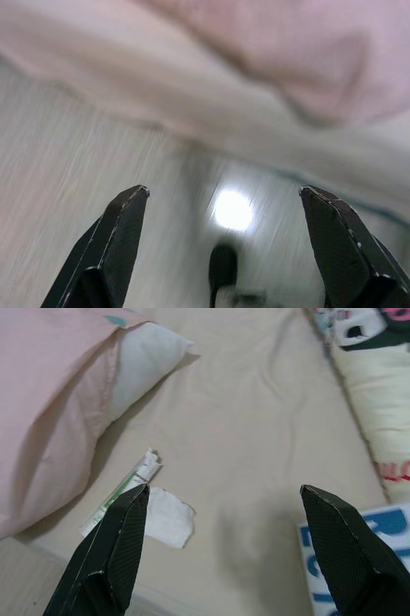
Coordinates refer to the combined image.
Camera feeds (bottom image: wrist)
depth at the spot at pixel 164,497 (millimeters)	354
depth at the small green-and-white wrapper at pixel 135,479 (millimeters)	372
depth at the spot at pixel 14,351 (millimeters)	328
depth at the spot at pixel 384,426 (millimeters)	297
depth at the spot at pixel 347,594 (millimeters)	78
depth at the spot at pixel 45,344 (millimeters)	336
